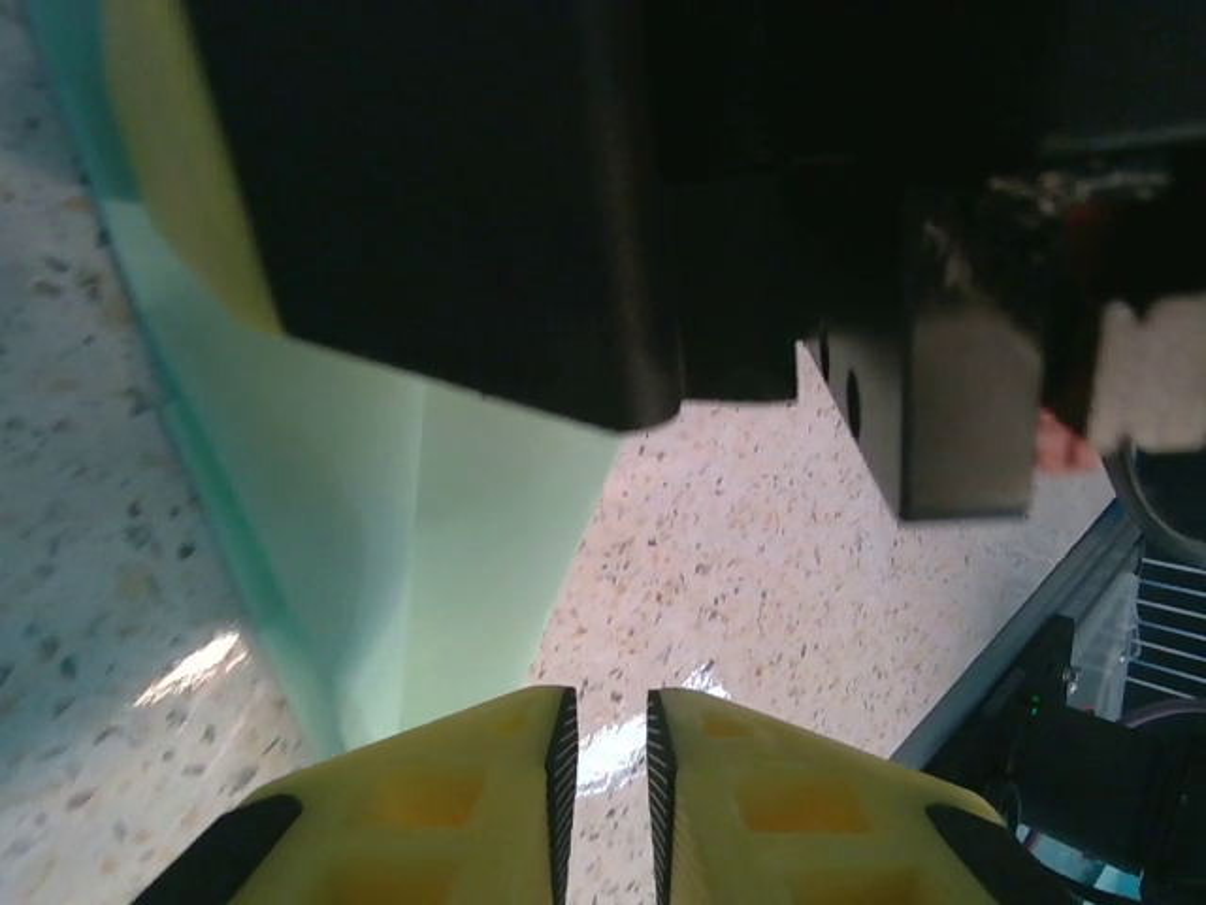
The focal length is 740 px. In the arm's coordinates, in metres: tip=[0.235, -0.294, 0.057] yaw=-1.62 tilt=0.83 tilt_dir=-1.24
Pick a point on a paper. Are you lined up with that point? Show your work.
Paper: at (436, 547)
Where the gripper would land if it went straight down: (412, 610)
Gap right in the picture ≈ 0.005 m
Gap up in the picture ≈ 0.010 m
Picture right, in the arm's axes = (cos(yaw), sin(yaw)) = (cos(-1.62), sin(-1.62)) = (-0.049, -0.999)
Picture up, in the arm's axes = (-sin(yaw), cos(yaw)) = (0.999, -0.049)
Move = gap right · picture right + gap up · picture up = 0.005 · (-0.049, -0.999) + 0.010 · (0.999, -0.049) = (0.010, -0.005) m
Goal = tip + move = (0.235, -0.294) + (0.010, -0.005) = (0.245, -0.299) m
Distance to move = √(0.010² + (-0.005)²) = 0.011 m
Lined up (within 0.02 m)? 0.011 < 0.02, so yes
